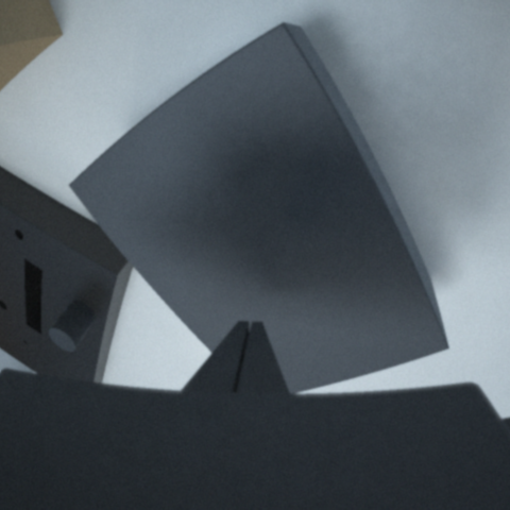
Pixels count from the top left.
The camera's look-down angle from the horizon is 54°.
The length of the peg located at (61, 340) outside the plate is 27 millimetres.
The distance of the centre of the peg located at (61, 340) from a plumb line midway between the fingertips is 142 millimetres.
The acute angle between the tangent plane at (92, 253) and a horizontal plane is 89°.
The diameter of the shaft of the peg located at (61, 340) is 20 millimetres.
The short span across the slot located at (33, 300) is 16 millimetres.
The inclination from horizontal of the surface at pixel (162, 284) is 0°.
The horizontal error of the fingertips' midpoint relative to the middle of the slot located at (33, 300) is 185 millimetres.
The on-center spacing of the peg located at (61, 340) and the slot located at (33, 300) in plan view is 47 millimetres.
